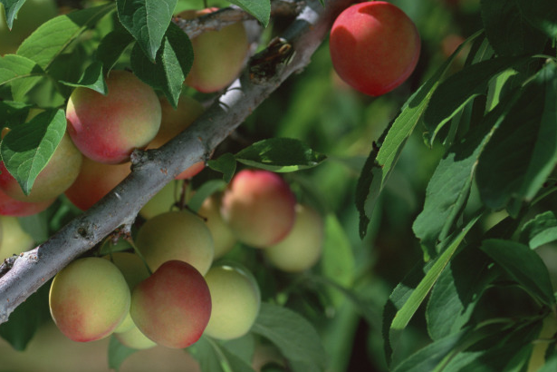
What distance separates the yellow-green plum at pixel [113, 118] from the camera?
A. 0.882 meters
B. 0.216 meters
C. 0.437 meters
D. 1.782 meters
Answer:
C. 0.437 meters
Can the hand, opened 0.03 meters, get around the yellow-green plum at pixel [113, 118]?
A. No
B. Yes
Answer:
A. No
